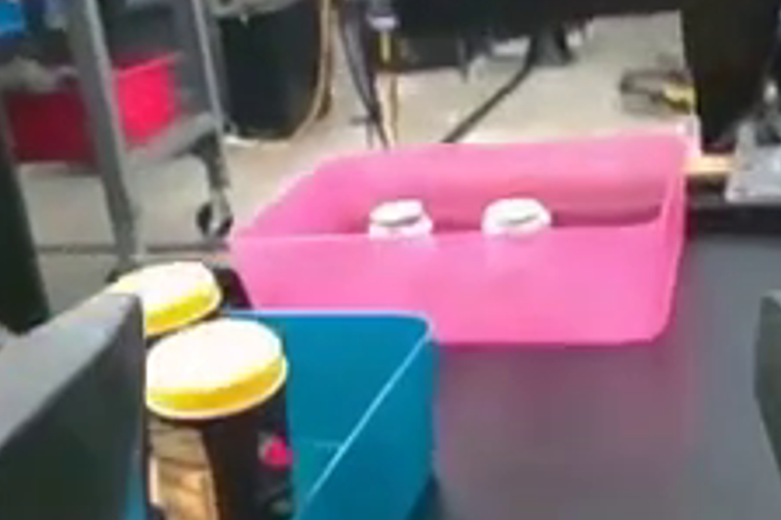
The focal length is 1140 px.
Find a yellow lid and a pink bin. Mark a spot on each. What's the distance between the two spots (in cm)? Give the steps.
Yellow lid: pixel (221, 361), depth ≈ 39.8 cm
Pink bin: pixel (563, 287), depth ≈ 60.4 cm
Gap in the image plane ≈ 15.8 cm
Depth gap = 60.4 - 39.8 = 20.6 cm
Straight-line distance = √(gap in the image plane² + depth gap²) = √(15.8² + 20.6²) = 26.0 cm
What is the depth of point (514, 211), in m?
0.661
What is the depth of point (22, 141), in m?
3.408
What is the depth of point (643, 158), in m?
0.743
